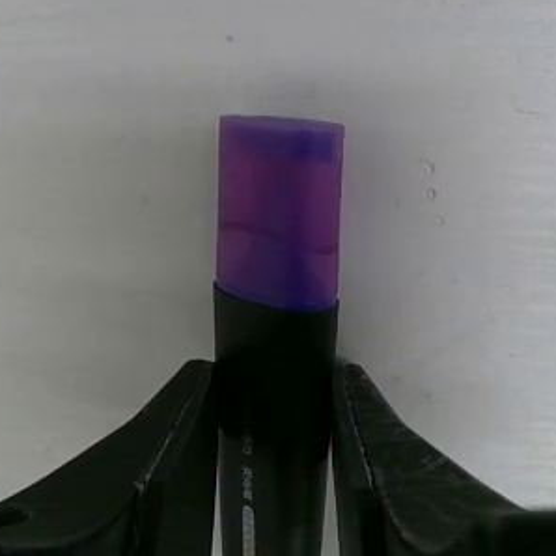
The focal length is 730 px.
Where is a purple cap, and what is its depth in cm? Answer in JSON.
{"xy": [277, 165], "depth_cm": 12.3}
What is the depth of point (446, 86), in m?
0.132
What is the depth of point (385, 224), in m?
0.141
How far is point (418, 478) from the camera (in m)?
0.085
